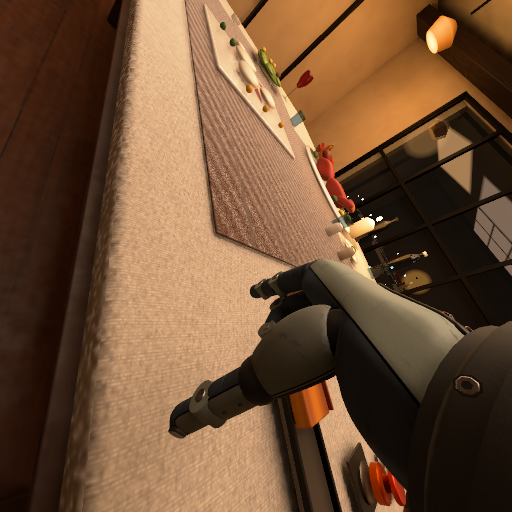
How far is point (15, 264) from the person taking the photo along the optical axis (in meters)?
0.727

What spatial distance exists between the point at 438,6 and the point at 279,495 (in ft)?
19.555

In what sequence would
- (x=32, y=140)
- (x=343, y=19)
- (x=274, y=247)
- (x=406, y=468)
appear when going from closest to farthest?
(x=406, y=468)
(x=274, y=247)
(x=32, y=140)
(x=343, y=19)

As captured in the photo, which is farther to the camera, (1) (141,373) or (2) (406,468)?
(1) (141,373)

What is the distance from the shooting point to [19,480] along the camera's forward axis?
0.566 metres

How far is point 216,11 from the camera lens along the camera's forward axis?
1.211 metres

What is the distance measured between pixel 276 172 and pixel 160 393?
763 mm

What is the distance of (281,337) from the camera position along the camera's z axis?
8.0 cm

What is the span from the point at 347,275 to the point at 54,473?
0.268 m

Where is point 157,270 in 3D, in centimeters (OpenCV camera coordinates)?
(-11.5, 1.7, 25.7)

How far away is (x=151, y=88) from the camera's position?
1.331 feet

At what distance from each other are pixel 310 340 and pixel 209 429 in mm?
226

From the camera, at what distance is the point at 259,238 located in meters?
0.480

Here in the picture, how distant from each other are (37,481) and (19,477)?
0.723 m

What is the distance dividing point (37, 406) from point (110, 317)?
2.519ft

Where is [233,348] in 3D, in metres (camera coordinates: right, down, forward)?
(-0.031, 0.126, 0.300)

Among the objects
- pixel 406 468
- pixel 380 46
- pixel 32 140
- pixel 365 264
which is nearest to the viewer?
pixel 406 468

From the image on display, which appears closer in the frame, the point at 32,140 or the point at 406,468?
the point at 406,468

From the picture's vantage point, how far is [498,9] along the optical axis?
8.434 ft

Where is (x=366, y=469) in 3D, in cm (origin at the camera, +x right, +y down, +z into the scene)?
(19.8, 38.2, 39.3)

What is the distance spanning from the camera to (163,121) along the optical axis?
0.392 m

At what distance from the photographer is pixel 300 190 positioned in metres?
1.003

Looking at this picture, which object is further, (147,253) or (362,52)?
(362,52)
